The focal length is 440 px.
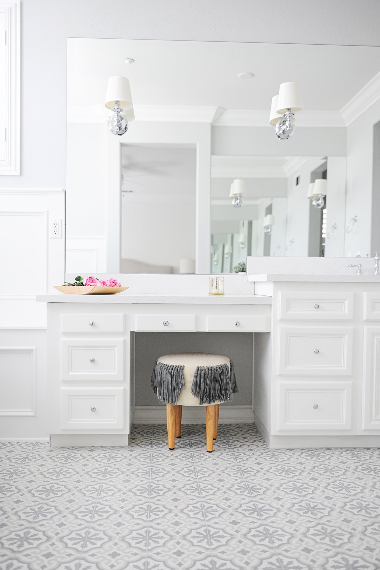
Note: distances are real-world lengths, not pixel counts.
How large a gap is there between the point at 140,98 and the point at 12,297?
1.42 meters

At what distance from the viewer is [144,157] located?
2.69 metres

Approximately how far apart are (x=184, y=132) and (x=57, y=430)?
185 cm

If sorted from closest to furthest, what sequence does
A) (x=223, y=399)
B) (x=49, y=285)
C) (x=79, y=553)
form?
1. (x=79, y=553)
2. (x=223, y=399)
3. (x=49, y=285)

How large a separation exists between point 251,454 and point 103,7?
2702 mm

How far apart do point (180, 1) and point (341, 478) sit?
2765 mm

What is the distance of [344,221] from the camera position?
277 cm

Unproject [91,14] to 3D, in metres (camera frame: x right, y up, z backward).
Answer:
(-0.60, 1.63, -2.66)

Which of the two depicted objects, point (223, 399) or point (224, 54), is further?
point (224, 54)

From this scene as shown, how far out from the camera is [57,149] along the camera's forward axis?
105 inches

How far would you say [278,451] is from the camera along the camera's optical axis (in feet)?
7.59

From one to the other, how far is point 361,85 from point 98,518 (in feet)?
9.09

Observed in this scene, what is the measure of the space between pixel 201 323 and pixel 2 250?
1.28 meters

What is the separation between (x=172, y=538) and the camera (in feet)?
4.89

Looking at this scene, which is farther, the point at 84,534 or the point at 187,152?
the point at 187,152

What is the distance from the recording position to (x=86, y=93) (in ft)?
8.73

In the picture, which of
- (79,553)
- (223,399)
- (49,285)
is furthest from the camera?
(49,285)

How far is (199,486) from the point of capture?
1887mm

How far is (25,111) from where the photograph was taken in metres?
2.66

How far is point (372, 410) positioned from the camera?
91.6 inches

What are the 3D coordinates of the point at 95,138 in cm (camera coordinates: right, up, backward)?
(-57, 89, -268)

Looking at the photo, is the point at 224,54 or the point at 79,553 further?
the point at 224,54

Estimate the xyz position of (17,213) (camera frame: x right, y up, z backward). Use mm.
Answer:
(-1024, 427, -2633)
